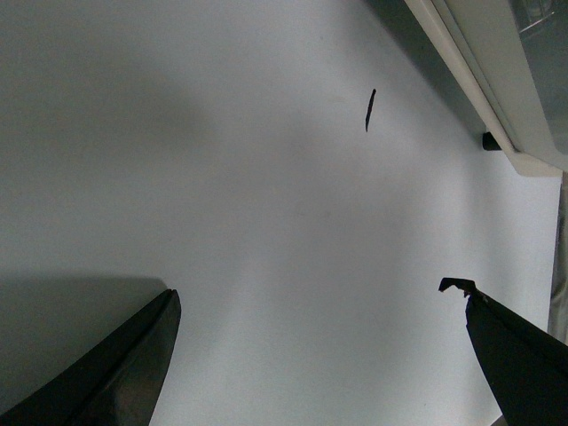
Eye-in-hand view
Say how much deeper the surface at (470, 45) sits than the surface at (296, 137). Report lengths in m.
about 0.020 m

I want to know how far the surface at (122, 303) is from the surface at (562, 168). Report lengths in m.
about 0.301 m

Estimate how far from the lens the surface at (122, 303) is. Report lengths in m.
about 0.090 m

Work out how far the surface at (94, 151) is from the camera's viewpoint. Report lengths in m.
about 0.083 m

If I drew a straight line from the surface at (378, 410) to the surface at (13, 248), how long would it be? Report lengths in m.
about 0.186 m

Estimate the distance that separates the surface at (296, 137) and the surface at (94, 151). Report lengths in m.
about 0.070 m

